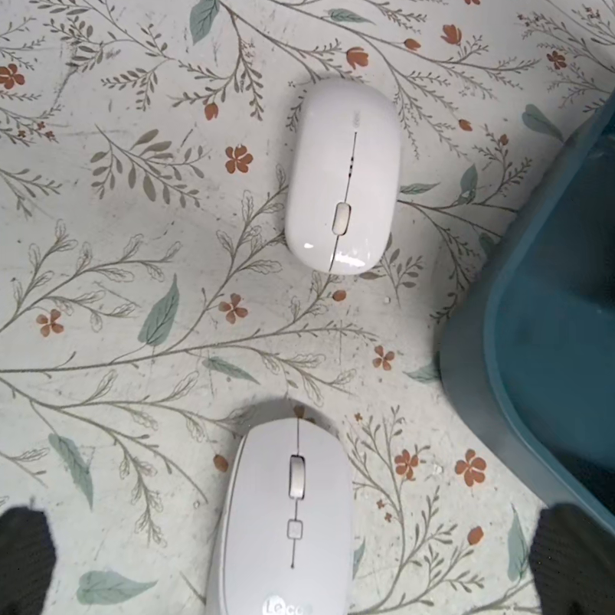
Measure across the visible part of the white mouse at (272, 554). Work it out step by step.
True size ≈ 5.8 cm
Edge pixels: (216, 545), (351, 567)
Apparent size = sqrt((351 - 216)^2 + (567 - 545)^2) = 137 px
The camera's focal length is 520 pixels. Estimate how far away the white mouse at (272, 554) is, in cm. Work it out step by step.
Distance from the camera = focal length * true size / apparent size = 520 * 5.8 / 137 = 22.0 cm
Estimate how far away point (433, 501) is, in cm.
25.9
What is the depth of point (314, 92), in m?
0.288
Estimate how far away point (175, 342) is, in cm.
25.4
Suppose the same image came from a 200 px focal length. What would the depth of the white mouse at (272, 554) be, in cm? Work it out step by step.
Distance from the camera = focal length * true size / apparent size = 200 * 5.8 / 137 = 8.5 cm
